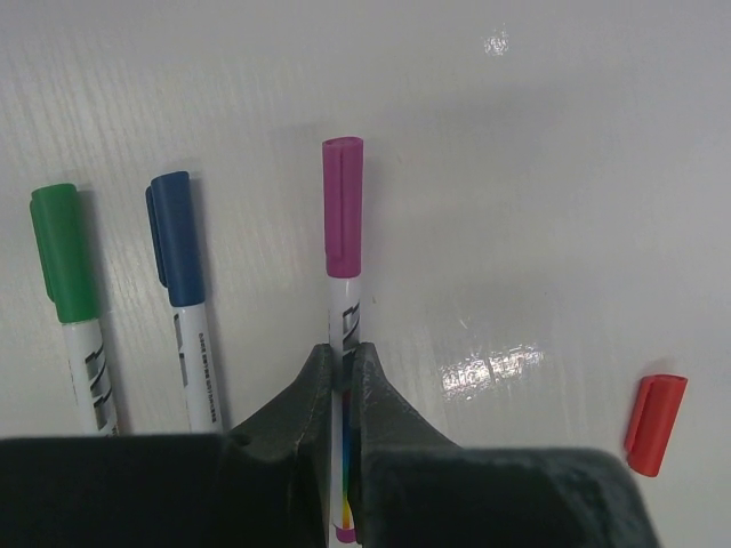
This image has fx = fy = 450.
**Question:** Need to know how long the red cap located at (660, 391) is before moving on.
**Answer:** Around 4.1 cm long.

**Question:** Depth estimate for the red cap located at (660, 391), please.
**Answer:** 17.4 cm from the camera.

